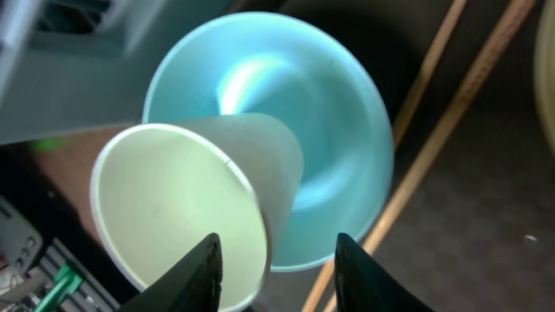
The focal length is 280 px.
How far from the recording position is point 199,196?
0.483 feet

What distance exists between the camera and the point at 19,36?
85mm

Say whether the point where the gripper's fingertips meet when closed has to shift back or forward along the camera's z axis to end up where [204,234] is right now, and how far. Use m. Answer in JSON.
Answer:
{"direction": "forward", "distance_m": 0.046}

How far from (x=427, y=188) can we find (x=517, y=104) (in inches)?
2.21

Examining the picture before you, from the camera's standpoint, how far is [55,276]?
0.26 meters

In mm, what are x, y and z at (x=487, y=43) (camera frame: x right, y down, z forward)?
(96, -50, 126)

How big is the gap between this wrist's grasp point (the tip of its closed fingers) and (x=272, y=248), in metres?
0.007

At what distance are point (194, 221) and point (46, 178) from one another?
0.669 feet

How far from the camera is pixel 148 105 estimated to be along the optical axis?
0.444ft

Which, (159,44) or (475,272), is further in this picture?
(475,272)

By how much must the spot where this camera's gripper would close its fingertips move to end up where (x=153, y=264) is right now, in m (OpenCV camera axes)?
(-0.053, 0.014, 0.029)

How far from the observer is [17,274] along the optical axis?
255 mm

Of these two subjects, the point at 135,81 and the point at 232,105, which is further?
the point at 232,105

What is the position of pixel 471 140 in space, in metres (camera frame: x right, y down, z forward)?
(0.099, -0.007, 0.140)

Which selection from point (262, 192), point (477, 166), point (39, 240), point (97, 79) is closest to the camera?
point (262, 192)

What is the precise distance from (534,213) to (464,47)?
0.299ft

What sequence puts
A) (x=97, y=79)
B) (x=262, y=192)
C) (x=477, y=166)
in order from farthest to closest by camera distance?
(x=477, y=166), (x=97, y=79), (x=262, y=192)

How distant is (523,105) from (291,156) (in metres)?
0.11

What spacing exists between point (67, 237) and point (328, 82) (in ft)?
0.89

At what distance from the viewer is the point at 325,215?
15.6 centimetres

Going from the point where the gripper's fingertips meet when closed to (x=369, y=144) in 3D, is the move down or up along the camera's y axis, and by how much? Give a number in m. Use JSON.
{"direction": "up", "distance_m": 0.040}

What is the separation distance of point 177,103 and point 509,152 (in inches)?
6.63

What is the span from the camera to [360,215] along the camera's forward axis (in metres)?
0.13

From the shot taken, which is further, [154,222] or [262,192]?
[154,222]

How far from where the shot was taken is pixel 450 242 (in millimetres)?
157

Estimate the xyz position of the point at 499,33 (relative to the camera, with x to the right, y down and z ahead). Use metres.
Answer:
(0.099, -0.054, 0.123)

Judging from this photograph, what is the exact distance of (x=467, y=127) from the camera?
139mm
